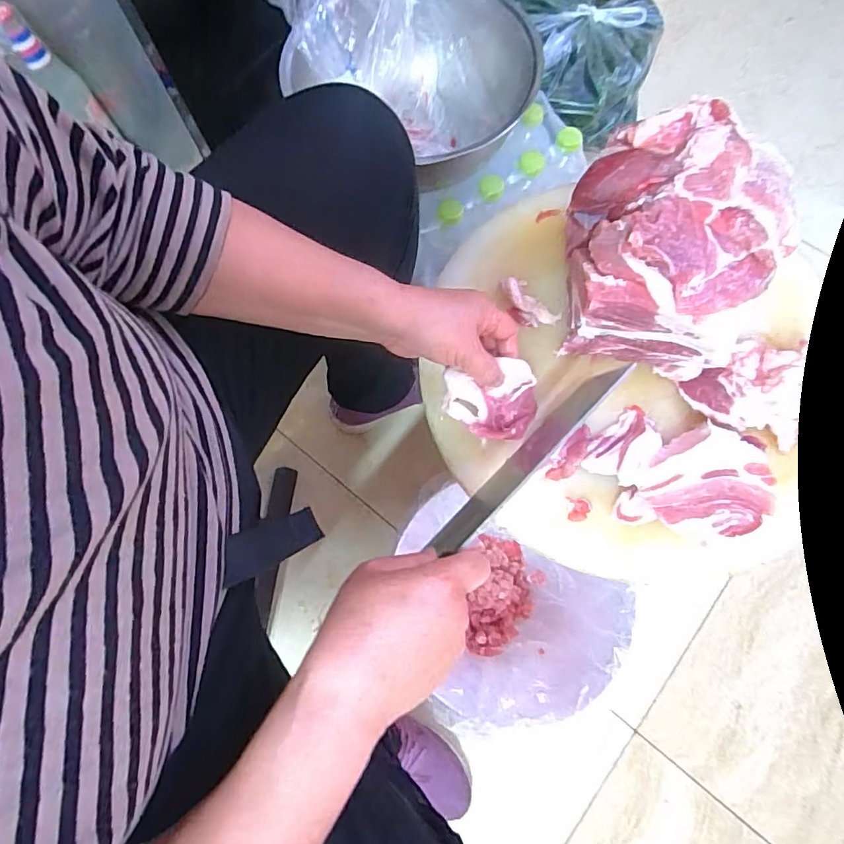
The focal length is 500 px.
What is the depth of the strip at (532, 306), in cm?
49.5
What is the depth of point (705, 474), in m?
0.39
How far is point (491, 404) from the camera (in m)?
0.41
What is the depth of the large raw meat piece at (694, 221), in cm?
44.5
